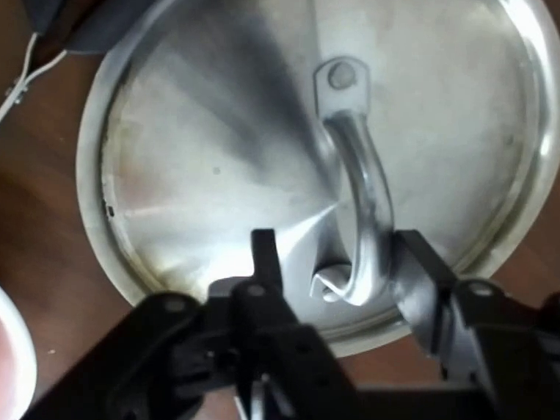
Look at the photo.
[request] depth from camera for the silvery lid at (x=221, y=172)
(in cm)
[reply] approximately 20.2 cm
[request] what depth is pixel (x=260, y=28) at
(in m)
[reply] approximately 0.178 m
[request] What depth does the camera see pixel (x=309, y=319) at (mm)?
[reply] approximately 240 mm
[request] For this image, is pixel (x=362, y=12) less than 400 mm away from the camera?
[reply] yes
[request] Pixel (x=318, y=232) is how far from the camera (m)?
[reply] approximately 0.218 m
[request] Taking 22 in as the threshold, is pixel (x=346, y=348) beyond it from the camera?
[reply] no
